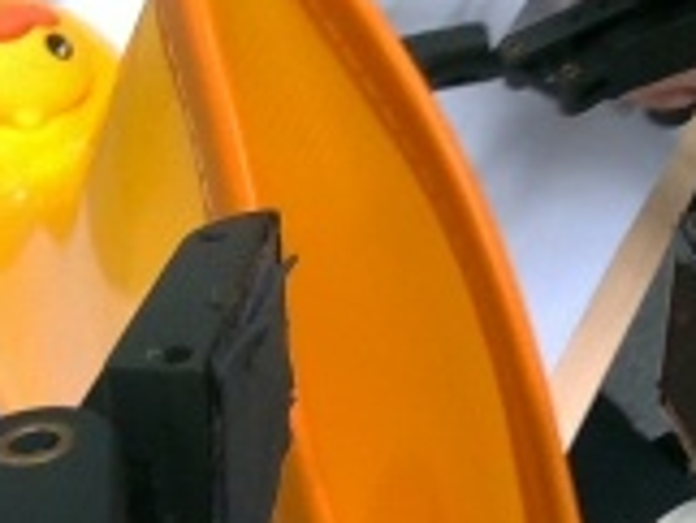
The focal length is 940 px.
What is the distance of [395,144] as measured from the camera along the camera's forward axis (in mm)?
162

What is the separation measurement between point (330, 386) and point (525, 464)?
0.04 metres

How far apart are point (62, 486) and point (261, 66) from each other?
11.4 cm

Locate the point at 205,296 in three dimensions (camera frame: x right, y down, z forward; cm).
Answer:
(-1.3, 0.3, 9.1)

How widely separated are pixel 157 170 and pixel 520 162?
26.1 centimetres

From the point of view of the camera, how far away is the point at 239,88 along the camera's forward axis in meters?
0.17

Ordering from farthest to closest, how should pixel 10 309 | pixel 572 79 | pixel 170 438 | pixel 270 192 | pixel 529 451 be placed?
pixel 572 79
pixel 10 309
pixel 270 192
pixel 529 451
pixel 170 438

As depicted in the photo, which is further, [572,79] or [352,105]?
[572,79]

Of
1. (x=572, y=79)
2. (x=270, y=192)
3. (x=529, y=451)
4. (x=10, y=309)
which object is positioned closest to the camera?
(x=529, y=451)

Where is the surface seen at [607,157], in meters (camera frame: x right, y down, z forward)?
(0.118, -0.047, 0.418)

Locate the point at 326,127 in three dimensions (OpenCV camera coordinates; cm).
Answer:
(-0.3, -2.4, 16.9)

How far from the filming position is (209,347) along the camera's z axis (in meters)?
0.08

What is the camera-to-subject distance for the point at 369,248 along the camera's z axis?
0.17 meters

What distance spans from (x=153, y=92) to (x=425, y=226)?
0.167 feet

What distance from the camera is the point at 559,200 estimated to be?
1.312ft

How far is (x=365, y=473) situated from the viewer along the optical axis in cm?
17.0

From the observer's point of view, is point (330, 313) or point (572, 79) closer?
point (330, 313)

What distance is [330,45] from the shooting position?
16.5cm

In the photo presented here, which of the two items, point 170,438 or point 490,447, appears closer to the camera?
point 170,438

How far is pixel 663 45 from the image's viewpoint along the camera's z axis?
0.999ft

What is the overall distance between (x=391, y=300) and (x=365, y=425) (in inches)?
0.94

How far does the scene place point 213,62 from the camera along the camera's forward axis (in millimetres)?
141

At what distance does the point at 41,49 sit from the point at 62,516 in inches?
9.13
